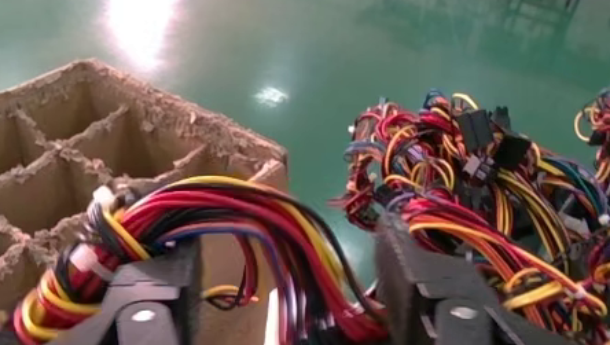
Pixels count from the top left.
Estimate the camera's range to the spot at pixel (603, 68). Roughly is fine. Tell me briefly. Close to 12ft.
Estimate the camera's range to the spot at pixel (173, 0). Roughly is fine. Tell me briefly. Close to 12ft.
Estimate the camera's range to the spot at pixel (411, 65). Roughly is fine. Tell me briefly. Close to 11ft.
